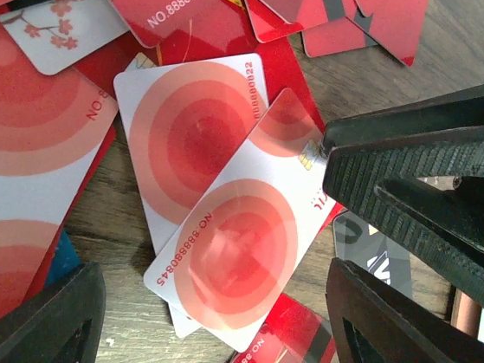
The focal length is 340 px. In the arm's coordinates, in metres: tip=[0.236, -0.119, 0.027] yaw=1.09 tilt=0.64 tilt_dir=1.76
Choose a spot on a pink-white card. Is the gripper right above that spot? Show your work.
Pink-white card: pixel (224, 268)
Spot straight below the gripper: (188, 262)
Offset right in the image ≈ 0.013 m
Offset up in the image ≈ -0.004 m
Image right, in the arm's axes = (cos(yaw), sin(yaw)) = (cos(1.09), sin(1.09)) = (0.462, 0.887)
Image up, in the arm's axes = (-sin(yaw), cos(yaw)) = (-0.887, 0.462)
Move = offset right · image right + offset up · image up = 0.013 · (0.462, 0.887) + (-0.004) · (-0.887, 0.462) = (0.010, 0.010) m
New position = tip + move = (0.236, -0.119) + (0.010, 0.010) = (0.246, -0.109) m
Distance to move = √(0.010² + 0.010²) = 0.014 m
Lined up (within 0.02 m)? 0.014 < 0.02, so yes
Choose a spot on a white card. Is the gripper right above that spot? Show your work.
White card: pixel (59, 31)
Spot straight below the gripper: (188, 262)
Offset right in the image ≈ -0.037 m
Offset up in the image ≈ 0.069 m
Image right, in the arm's axes = (cos(yaw), sin(yaw)) = (cos(1.09), sin(1.09)) = (0.462, 0.887)
Image up, in the arm's axes = (-sin(yaw), cos(yaw)) = (-0.887, 0.462)
Move = offset right · image right + offset up · image up = -0.037 · (0.462, 0.887) + 0.069 · (-0.887, 0.462) = (-0.078, -0.001) m
New position = tip + move = (0.236, -0.119) + (-0.078, -0.001) = (0.158, -0.120) m
Distance to move = √((-0.078)² + (-0.001)²) = 0.078 m
Lined up (within 0.02 m)? 0.078 ≥ 0.02, so no
